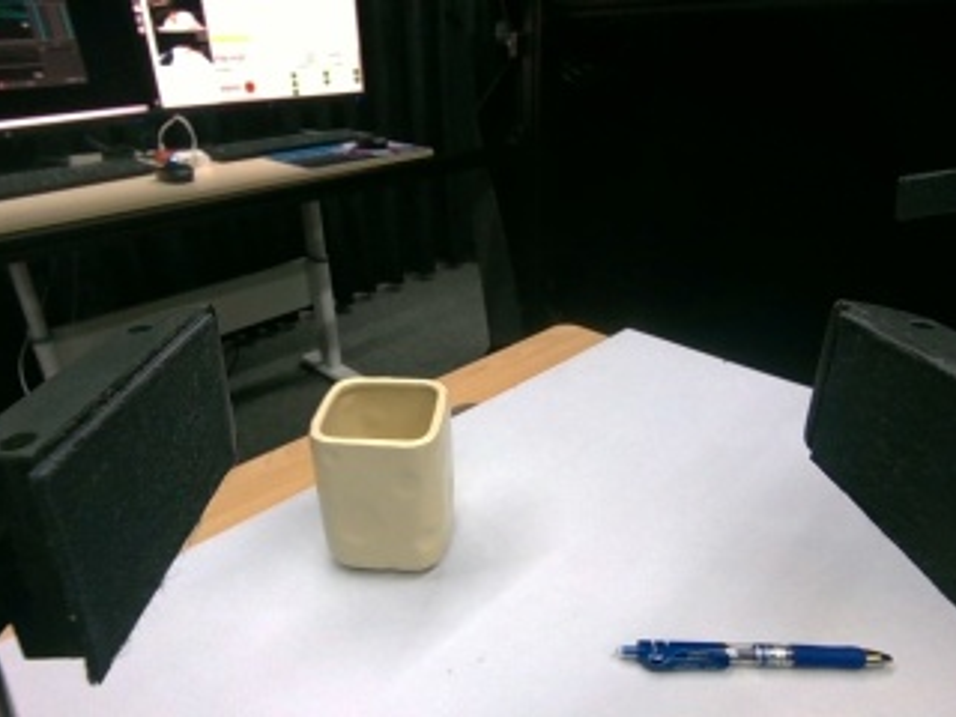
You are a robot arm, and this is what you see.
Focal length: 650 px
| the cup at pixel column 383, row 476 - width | 9 centimeters |
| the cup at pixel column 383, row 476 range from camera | 39 centimeters |
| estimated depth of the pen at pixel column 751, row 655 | 36 centimeters |
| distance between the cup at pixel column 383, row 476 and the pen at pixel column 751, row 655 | 23 centimeters |
